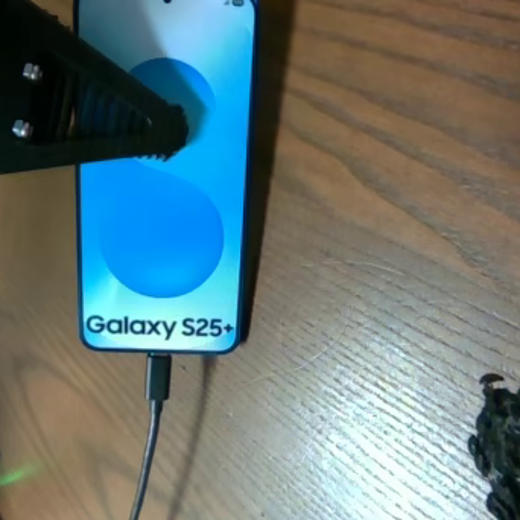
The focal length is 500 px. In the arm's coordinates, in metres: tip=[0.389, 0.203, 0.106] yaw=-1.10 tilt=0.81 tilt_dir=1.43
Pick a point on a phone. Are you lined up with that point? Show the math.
Phone: at (160, 207)
Going straight down, the gripper lands at: (417, 367)
Error right in the image ≈ -0.098 m
Error up in the image ≈ 0.063 m
Image right, in the arm's axes = (cos(yaw), sin(yaw)) = (cos(-1.10), sin(-1.10)) = (0.454, -0.891)
Image up, in the arm's axes = (-sin(yaw), cos(yaw)) = (0.891, 0.454)
Move = error right × image right + error up × image up = -0.098 × (0.454, -0.891) + 0.063 × (0.891, 0.454) = (0.012, 0.116) m
Target = tip + move = (0.389, 0.203) + (0.012, 0.116) = (0.401, 0.319) m
Length of the move = √(0.012² + 0.116²) = 0.117 m
Lined up (within 0.02 m)? 0.117 ≥ 0.02, so no
